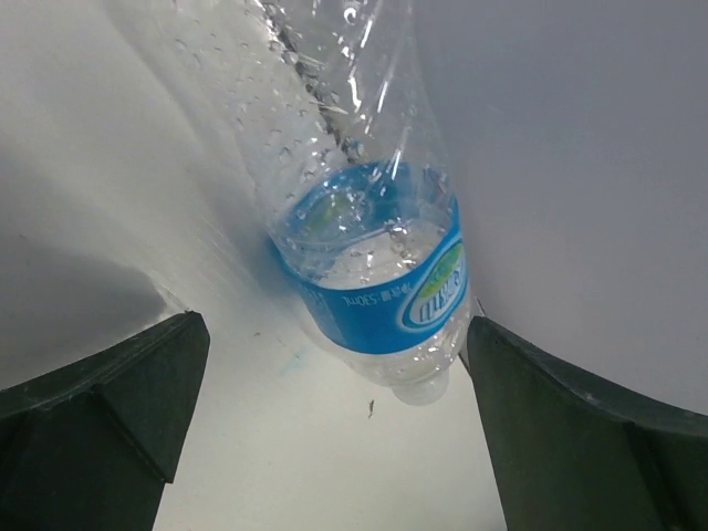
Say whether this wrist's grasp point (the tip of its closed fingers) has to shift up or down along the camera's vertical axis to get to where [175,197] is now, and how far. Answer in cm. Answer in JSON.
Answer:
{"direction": "up", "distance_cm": 3.9}

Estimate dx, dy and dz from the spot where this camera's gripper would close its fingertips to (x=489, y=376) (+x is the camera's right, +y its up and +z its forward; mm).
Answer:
(41, -10, -26)

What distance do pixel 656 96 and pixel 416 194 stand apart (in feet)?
0.25

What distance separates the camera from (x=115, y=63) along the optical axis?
0.396 ft

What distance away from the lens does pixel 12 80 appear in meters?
0.11

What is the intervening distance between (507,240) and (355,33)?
138mm

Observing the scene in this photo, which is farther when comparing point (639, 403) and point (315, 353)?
point (315, 353)

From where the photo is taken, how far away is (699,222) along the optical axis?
0.571 ft

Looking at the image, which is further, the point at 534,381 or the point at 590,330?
the point at 590,330

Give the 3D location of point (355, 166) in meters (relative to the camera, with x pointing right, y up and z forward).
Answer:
(0.001, 0.040, 0.194)

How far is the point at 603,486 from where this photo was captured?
0.223ft

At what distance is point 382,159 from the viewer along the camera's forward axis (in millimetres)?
192

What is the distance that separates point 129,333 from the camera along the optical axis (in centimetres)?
14.7

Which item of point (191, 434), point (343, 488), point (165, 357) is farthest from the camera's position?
point (343, 488)

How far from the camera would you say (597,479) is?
69mm

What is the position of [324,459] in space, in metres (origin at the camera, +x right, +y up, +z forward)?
(-0.016, -0.105, 0.257)

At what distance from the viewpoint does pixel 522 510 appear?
0.10m

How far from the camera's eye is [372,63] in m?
0.18

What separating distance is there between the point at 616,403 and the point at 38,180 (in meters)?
0.13

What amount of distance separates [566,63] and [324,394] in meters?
0.17

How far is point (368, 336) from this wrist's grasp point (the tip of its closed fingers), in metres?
0.02

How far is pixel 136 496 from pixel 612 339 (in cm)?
27.5

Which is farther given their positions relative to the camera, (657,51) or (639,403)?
(657,51)

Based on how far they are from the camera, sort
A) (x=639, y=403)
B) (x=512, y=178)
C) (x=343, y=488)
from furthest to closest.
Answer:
1. (x=343, y=488)
2. (x=512, y=178)
3. (x=639, y=403)

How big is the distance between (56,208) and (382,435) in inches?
9.34

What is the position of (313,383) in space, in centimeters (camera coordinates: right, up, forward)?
(-1.9, -5.6, 22.9)

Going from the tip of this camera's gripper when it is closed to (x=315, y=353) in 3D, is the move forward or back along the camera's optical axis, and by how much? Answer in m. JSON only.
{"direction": "forward", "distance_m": 0.074}
